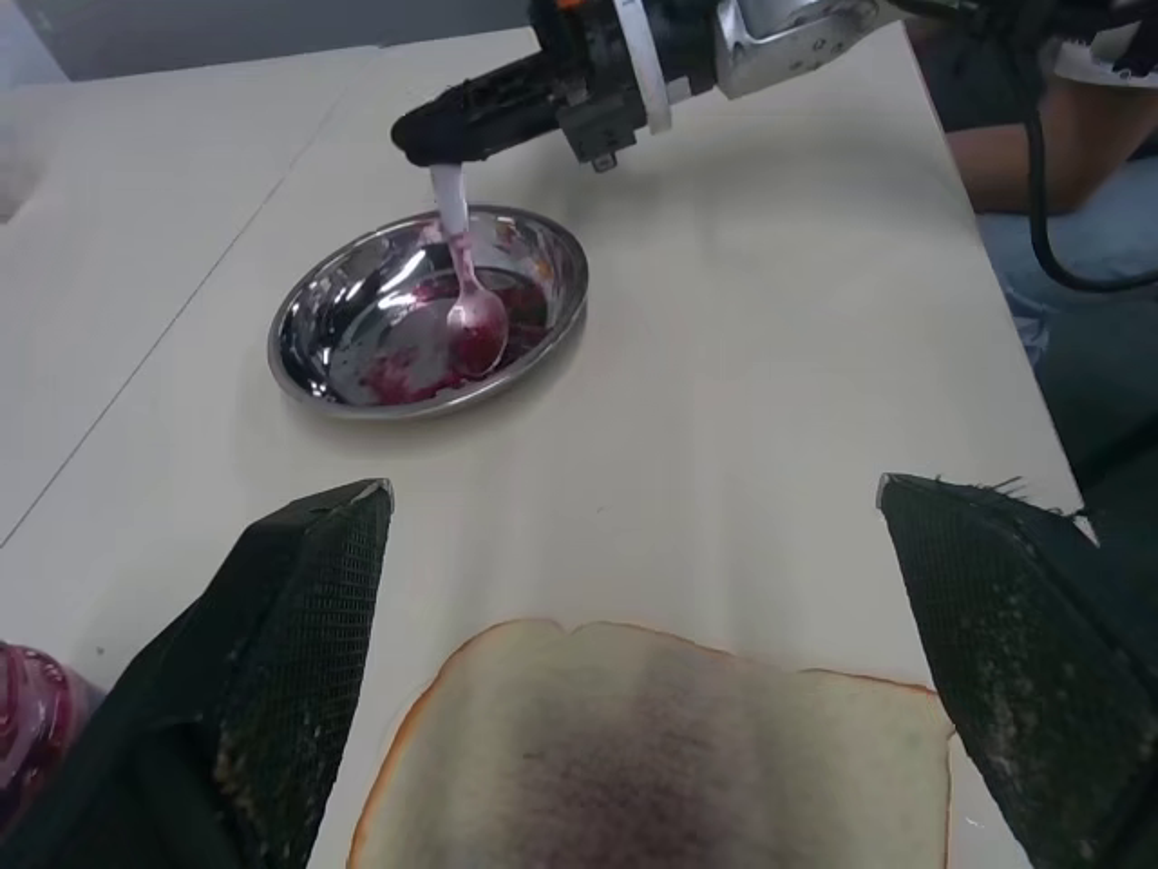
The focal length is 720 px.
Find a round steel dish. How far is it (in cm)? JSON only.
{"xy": [371, 306], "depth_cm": 33.6}
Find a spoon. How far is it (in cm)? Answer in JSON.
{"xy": [476, 321], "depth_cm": 31.8}
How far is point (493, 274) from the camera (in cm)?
33.5
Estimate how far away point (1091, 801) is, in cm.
6.2
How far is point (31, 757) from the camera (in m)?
0.153
